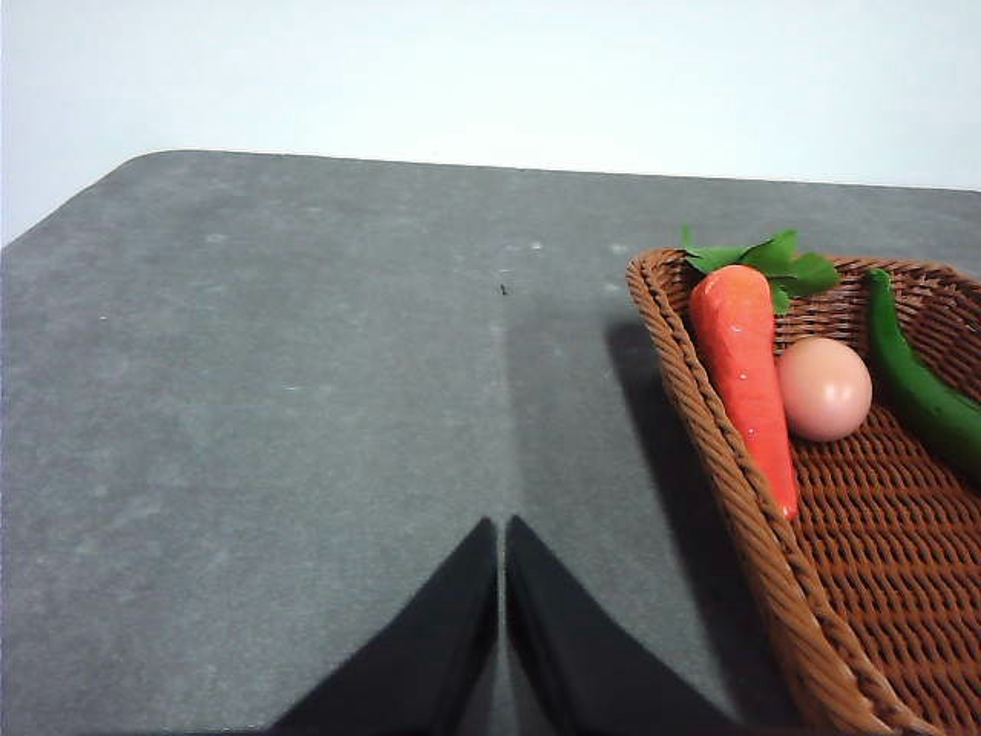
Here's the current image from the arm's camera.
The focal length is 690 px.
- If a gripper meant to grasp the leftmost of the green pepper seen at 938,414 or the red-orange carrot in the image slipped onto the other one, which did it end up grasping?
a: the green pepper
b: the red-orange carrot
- a
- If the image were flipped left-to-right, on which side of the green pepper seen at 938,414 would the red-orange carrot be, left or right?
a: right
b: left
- a
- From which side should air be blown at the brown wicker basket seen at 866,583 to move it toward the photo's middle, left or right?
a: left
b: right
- b
